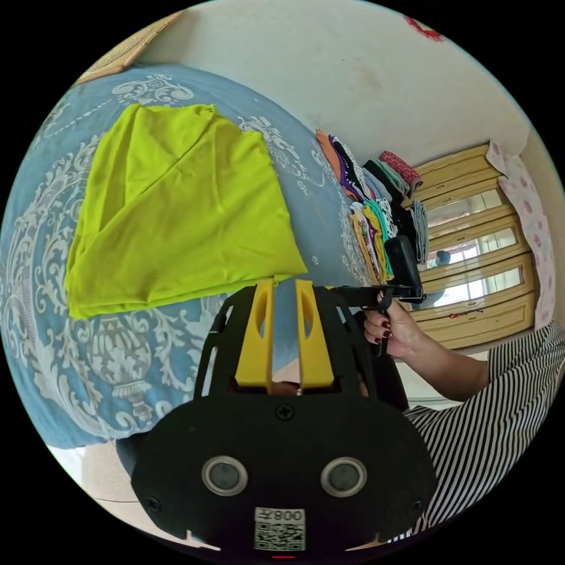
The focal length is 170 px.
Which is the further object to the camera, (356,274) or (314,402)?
(356,274)

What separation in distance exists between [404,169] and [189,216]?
1.527 m

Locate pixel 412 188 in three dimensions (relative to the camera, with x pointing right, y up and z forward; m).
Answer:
(1.014, 0.777, 0.911)

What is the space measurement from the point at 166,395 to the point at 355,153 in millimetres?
1660

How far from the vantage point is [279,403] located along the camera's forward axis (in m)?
0.049

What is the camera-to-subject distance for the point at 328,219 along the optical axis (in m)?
0.539

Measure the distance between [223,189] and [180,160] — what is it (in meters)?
0.085

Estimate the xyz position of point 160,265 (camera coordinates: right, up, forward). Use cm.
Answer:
(-13.7, 2.4, 15.4)

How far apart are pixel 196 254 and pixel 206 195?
0.094 meters

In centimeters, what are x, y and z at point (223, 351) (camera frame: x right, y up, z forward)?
(-2.8, -3.1, 7.2)

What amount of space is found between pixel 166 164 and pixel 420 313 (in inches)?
89.13

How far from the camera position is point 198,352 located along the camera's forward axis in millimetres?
178

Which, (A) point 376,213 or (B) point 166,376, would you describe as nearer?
(B) point 166,376

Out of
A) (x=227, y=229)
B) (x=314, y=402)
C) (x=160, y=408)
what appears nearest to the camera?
(x=314, y=402)

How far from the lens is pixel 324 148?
2.484ft

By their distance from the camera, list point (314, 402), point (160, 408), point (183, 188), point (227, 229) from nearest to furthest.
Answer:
point (314, 402), point (160, 408), point (183, 188), point (227, 229)

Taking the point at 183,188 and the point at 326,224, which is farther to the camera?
the point at 326,224

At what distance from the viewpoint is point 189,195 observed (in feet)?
0.597

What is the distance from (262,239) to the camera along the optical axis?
0.275 meters

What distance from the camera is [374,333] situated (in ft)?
0.761

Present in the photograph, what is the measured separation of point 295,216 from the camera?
1.310 feet

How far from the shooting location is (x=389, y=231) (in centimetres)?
65.6

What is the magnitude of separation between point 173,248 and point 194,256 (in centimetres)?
2.9
